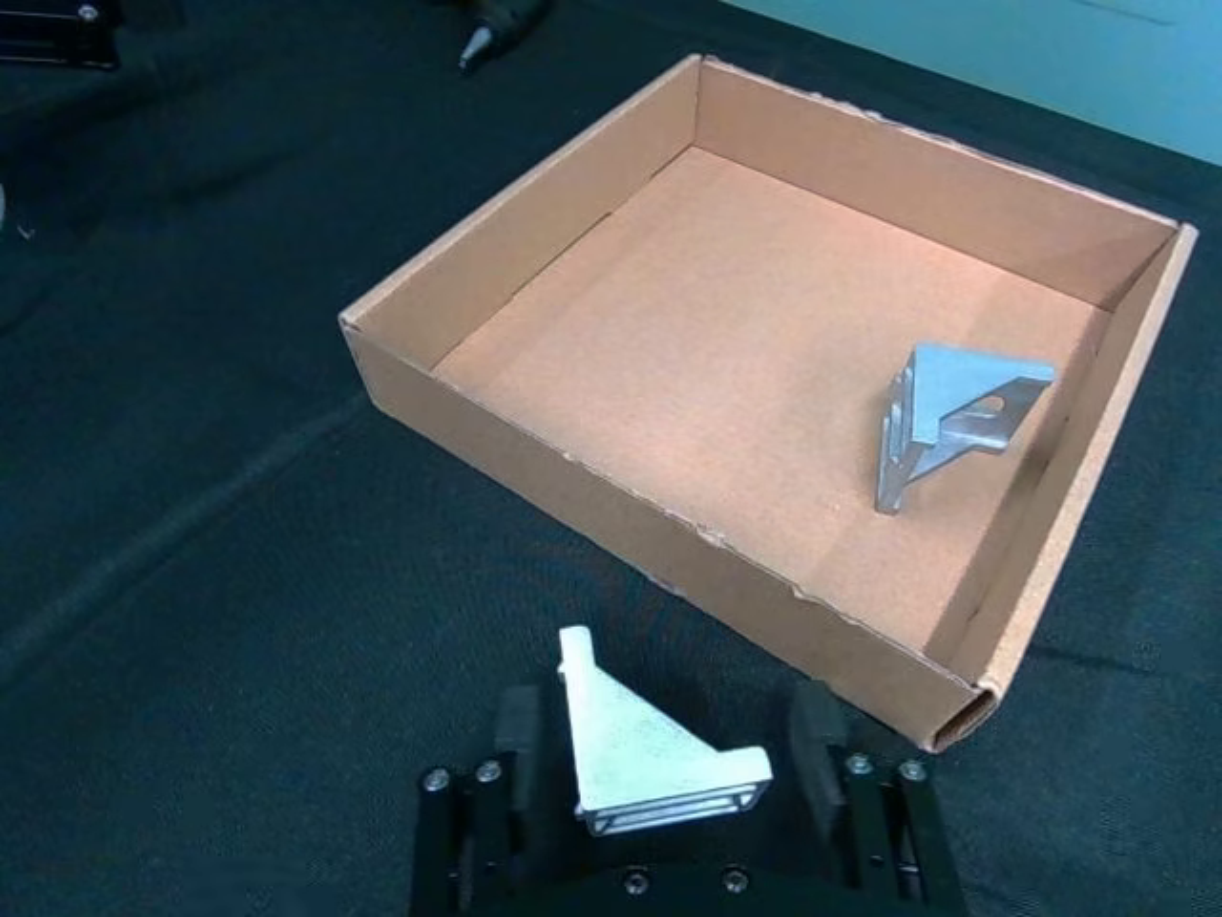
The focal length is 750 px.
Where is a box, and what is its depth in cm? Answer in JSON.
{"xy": [659, 339], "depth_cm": 27.2}
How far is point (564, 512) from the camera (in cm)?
22.1
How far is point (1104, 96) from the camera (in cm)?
58.6
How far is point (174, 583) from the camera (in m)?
0.214
